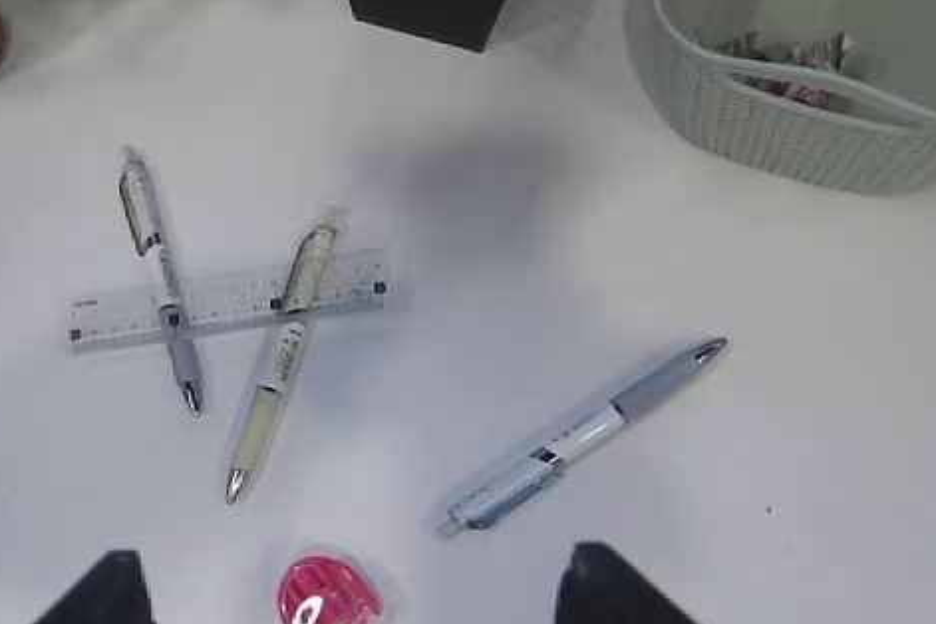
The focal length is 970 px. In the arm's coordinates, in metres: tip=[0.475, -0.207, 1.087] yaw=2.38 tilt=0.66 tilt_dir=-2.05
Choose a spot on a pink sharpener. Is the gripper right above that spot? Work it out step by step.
Pink sharpener: pixel (328, 613)
Spot straight below the gripper: (485, 566)
Offset right in the image ≈ -0.063 m
Offset up in the image ≈ -0.018 m
Image right, in the arm's axes = (cos(yaw), sin(yaw)) = (cos(2.38), sin(2.38)) = (-0.724, 0.690)
Image up, in the arm's axes = (-sin(yaw), cos(yaw)) = (-0.690, -0.724)
Move = offset right · image right + offset up · image up = -0.063 · (-0.724, 0.690) + (-0.018) · (-0.690, -0.724) = (0.058, -0.030) m
Goal = tip + move = (0.475, -0.207) + (0.058, -0.030) = (0.533, -0.237) m
Length of the move = √(0.058² + (-0.030)²) = 0.065 m
Lined up (within 0.02 m)? 0.065 ≥ 0.02, so no
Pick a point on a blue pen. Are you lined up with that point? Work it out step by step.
Blue pen: pixel (581, 438)
Spot straight below the gripper: (485, 566)
Offset right in the image ≈ 0.043 m
Offset up in the image ≈ 0.053 m
Image right, in the arm's axes = (cos(yaw), sin(yaw)) = (cos(2.38), sin(2.38)) = (-0.724, 0.690)
Image up, in the arm's axes = (-sin(yaw), cos(yaw)) = (-0.690, -0.724)
Move = offset right · image right + offset up · image up = 0.043 · (-0.724, 0.690) + 0.053 · (-0.690, -0.724) = (-0.068, -0.009) m
Goal = tip + move = (0.475, -0.207) + (-0.068, -0.009) = (0.407, -0.216) m
Length of the move = √((-0.068)² + (-0.009)²) = 0.069 m
Lined up (within 0.02 m)? 0.069 ≥ 0.02, so no
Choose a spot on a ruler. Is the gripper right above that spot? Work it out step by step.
Ruler: pixel (229, 301)
Spot straight below the gripper: (485, 566)
Offset right in the image ≈ -0.117 m
Offset up in the image ≈ 0.125 m
Image right, in the arm's axes = (cos(yaw), sin(yaw)) = (cos(2.38), sin(2.38)) = (-0.724, 0.690)
Image up, in the arm's axes = (-sin(yaw), cos(yaw)) = (-0.690, -0.724)
Move = offset right · image right + offset up · image up = -0.117 · (-0.724, 0.690) + 0.125 · (-0.690, -0.724) = (-0.002, -0.171) m
Goal = tip + move = (0.475, -0.207) + (-0.002, -0.171) = (0.473, -0.378) m
Length of the move = √((-0.002)² + (-0.171)²) = 0.171 m
Lined up (within 0.02 m)? 0.171 ≥ 0.02, so no
